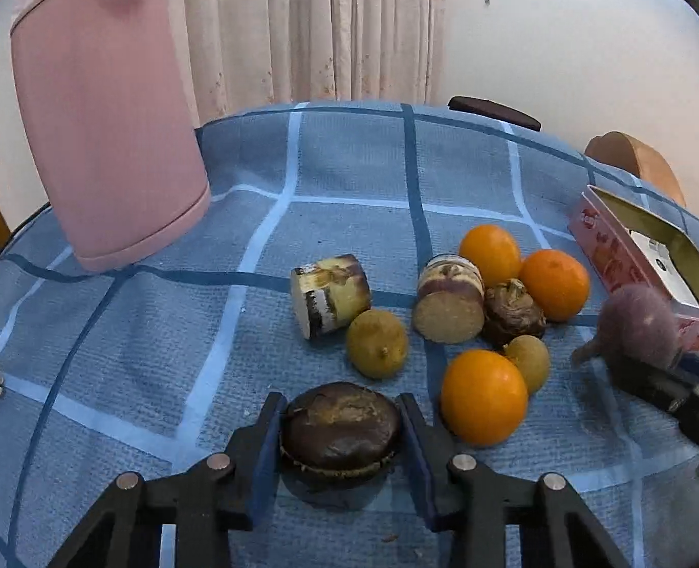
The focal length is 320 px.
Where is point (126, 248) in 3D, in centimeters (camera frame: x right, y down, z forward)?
(-15.8, -3.0, 18.4)

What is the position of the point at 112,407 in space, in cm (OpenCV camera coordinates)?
(-11.2, 5.4, 10.9)

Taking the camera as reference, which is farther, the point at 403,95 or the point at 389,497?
the point at 403,95

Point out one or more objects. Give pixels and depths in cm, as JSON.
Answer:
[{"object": "tall pink container", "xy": [105, 137], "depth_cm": 13.6}, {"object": "blue checked cloth", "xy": [130, 368], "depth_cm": 12.4}]

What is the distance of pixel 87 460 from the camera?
0.09m

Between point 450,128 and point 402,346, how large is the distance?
0.23m

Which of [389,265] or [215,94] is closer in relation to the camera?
[389,265]

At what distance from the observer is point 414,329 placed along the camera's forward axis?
154 mm

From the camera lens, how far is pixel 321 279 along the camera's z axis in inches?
5.23

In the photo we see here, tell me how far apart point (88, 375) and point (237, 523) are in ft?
0.42

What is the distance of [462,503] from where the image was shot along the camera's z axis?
0.194 feet

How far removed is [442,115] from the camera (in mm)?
269

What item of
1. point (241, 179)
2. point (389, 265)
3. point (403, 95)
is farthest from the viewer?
point (403, 95)

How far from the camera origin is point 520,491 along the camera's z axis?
6.1 centimetres

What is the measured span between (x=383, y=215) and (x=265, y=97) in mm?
993

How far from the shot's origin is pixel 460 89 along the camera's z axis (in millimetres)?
2016

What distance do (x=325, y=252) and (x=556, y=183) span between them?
9.71 inches

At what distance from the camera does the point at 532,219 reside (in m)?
0.24
